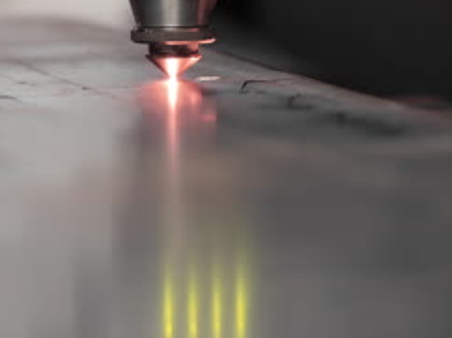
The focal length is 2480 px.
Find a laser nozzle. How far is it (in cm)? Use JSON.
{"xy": [174, 58], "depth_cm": 123.2}
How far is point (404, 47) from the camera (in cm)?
162.8
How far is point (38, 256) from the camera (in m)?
0.897
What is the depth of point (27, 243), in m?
0.915
